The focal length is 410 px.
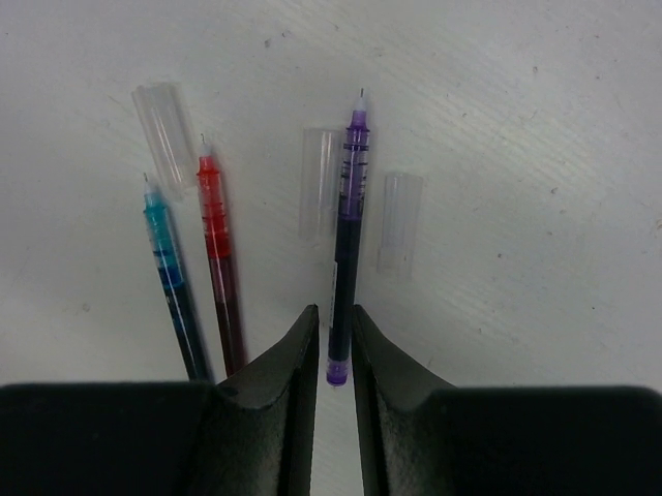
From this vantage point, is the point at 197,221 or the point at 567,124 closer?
the point at 567,124

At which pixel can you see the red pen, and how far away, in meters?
[219, 269], 0.168 meters

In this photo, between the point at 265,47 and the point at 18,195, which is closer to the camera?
the point at 265,47

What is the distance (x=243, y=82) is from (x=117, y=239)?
0.087 metres

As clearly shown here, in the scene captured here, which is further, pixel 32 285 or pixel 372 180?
pixel 32 285

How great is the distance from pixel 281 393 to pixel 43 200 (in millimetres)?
160

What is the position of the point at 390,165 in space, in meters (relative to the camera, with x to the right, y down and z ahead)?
(0.019, -0.034, 0.154)

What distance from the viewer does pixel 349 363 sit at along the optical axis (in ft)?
0.599

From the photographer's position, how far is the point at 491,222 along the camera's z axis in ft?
0.518

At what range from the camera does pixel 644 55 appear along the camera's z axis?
13.5 cm

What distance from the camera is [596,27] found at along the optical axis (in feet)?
0.438

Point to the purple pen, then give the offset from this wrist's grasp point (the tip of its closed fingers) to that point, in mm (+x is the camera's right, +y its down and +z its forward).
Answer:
(347, 237), offset (4, -25, 9)

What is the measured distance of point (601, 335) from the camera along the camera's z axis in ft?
0.555

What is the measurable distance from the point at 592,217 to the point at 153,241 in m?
0.173

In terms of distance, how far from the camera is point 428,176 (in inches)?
6.08

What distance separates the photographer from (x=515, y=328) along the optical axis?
0.172m

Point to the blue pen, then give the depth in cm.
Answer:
[171, 289], 17.3 cm

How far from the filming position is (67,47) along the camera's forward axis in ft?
0.494

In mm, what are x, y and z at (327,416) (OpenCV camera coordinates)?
(-6, 79, 196)

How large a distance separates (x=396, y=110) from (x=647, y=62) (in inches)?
3.33
